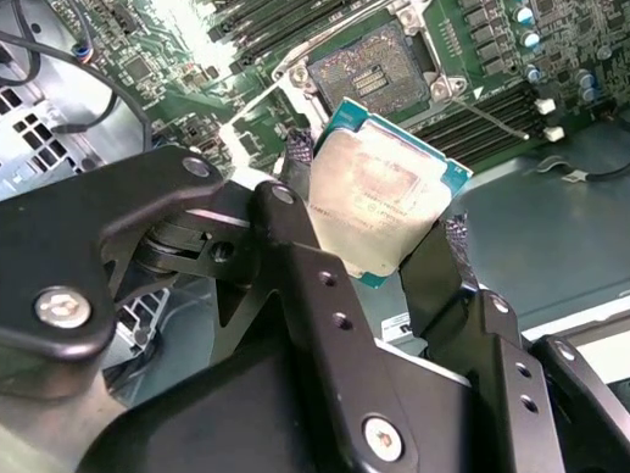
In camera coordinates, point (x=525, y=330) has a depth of 20 centimetres.
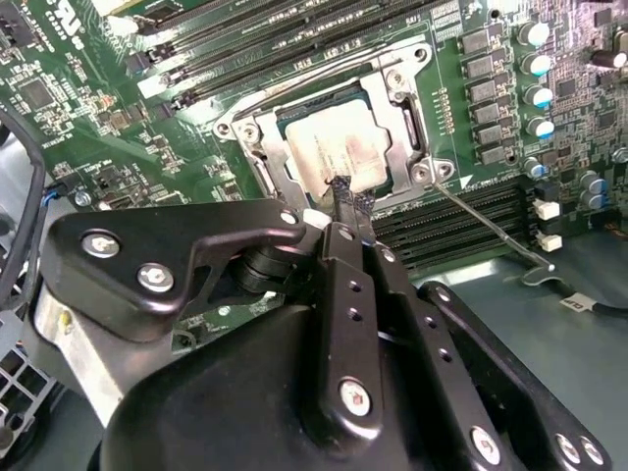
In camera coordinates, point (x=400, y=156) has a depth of 18 centimetres.
